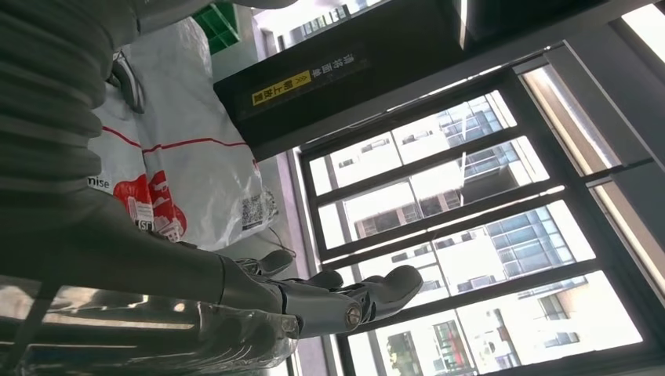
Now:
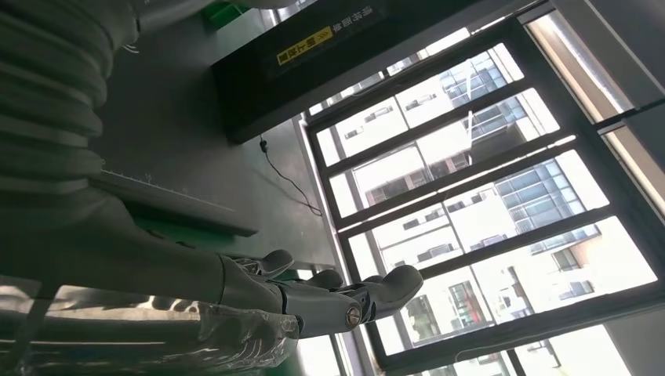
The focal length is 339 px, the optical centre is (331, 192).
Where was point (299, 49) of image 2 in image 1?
[276, 91]
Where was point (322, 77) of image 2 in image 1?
[296, 122]
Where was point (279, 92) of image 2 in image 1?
[249, 134]
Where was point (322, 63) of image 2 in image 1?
[297, 107]
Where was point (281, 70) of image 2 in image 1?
[254, 111]
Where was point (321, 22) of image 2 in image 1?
[301, 66]
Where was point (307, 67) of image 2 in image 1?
[281, 111]
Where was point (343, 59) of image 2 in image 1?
[319, 107]
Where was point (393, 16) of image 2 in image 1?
[374, 67]
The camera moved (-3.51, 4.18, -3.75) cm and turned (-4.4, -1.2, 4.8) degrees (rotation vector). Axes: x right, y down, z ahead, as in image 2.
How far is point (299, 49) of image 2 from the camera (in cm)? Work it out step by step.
Match in image 1: (276, 91)
Lens distortion: small
Corrected for the turn = (276, 91) rotated by (4.4, 1.2, -4.8) degrees = (272, 67)
Parallax in x = 272 − 299 = -27 px
Pixels from centre = 272 − 331 = -59 px
Depth = (focal length × move right − pixels from centre × move ahead) ÷ parallax = (339 × (-3.51) − (-59) × (-3.75)) ÷ (-27) = (-1189.89 − 221.25) ÷ (-27) = -1411.14 ÷ (-27) = 52.3 cm
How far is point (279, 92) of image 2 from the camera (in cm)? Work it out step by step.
Match in image 1: (249, 134)
Lens distortion: small
Corrected for the turn = (249, 134) rotated by (4.4, 1.2, -4.8) degrees = (250, 114)
Parallax in x = 250 − 279 = -29 px
Pixels from centre = 250 − 331 = -81 px
Depth = (focal length × move right − pixels from centre × move ahead) ÷ parallax = (339 × (-3.51) − (-81) × (-3.75)) ÷ (-29) = (-1189.89 − 303.75) ÷ (-29) = -1493.64 ÷ (-29) = 51.5 cm
